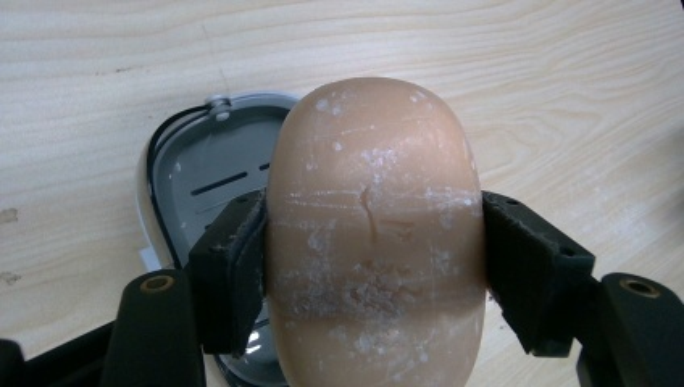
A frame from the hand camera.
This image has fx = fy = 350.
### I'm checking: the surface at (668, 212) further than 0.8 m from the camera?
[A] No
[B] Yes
[A] No

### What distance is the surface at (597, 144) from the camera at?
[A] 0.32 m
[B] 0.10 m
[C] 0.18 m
[A] 0.32 m

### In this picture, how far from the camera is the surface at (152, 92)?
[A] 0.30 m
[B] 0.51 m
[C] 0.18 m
[C] 0.18 m

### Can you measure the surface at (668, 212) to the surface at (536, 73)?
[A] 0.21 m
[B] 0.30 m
[A] 0.21 m

